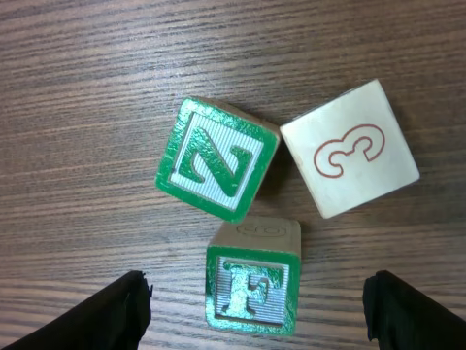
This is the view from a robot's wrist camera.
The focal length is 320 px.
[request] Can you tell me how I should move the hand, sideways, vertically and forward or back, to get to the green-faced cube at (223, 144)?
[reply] Left 0.010 metres / up 0.040 metres / forward 0.015 metres
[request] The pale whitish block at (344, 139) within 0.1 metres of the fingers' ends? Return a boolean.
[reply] True
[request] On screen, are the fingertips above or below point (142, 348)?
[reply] Above
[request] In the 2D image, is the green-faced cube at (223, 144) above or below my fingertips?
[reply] Above
